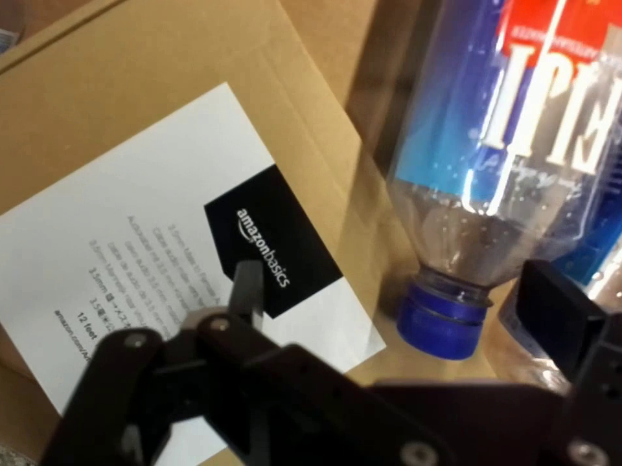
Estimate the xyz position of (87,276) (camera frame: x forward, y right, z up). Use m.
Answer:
(0.202, -0.096, -0.019)

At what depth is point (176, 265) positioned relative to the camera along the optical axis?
0.668 ft

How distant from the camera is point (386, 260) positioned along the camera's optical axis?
0.691 ft

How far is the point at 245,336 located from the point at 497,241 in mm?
104

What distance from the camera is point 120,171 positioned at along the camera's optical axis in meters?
0.199

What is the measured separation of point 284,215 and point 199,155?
4.4 cm

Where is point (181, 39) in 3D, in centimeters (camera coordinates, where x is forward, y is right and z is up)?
(19.6, -5.4, 8.1)

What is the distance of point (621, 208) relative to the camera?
0.163 m

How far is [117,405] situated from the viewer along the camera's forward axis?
0.286 ft

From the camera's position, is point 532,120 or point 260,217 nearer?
point 532,120

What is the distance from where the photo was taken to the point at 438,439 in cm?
7.3

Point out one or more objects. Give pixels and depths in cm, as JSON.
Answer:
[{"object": "package", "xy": [166, 181], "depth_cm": 20.0}]

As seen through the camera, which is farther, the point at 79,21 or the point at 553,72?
the point at 79,21

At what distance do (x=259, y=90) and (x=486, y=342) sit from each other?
0.153m

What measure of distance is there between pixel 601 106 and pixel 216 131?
0.467 ft

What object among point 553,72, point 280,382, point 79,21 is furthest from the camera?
point 79,21

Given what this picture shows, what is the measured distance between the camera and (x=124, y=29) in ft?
0.638

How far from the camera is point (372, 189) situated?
0.210 metres
